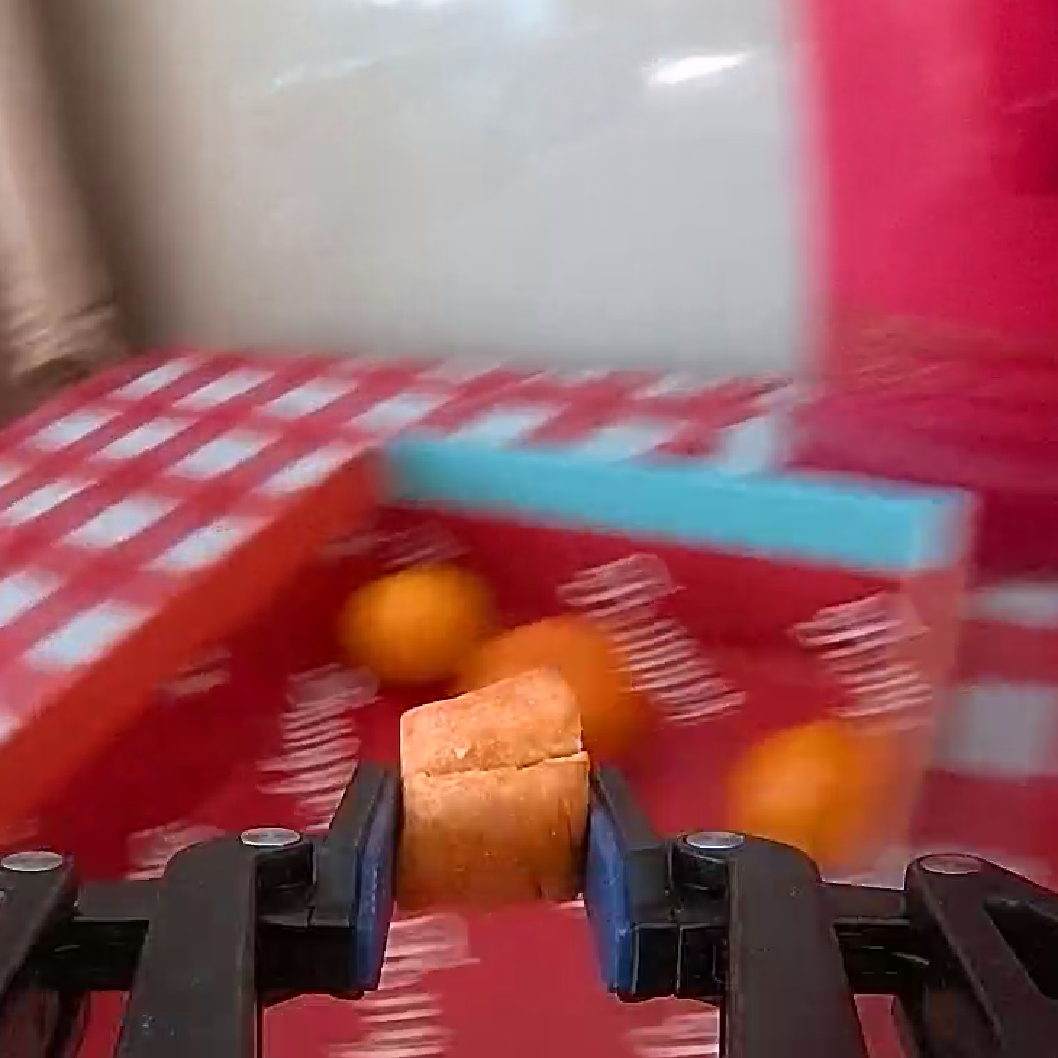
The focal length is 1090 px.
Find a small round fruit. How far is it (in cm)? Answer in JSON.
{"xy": [406, 626], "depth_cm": 29.0}
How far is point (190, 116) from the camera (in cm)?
58.7
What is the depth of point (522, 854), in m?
0.127
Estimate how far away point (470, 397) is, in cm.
48.7
